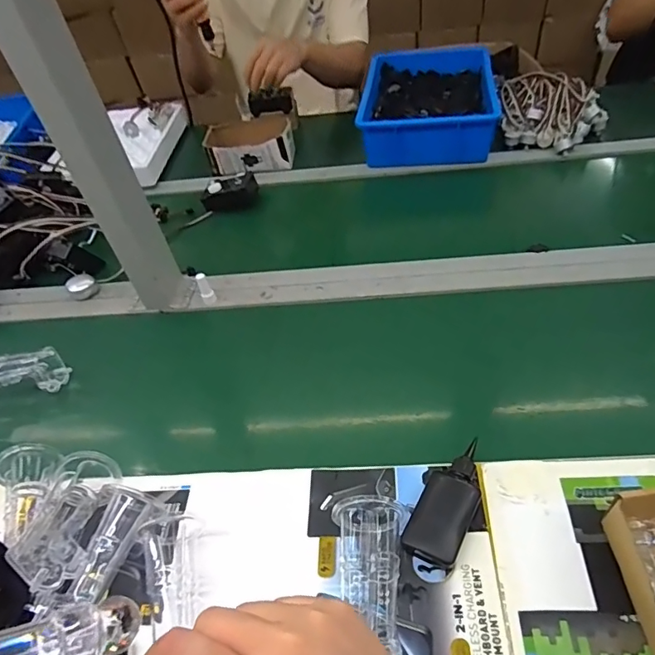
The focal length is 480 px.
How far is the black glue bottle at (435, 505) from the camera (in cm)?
49.8
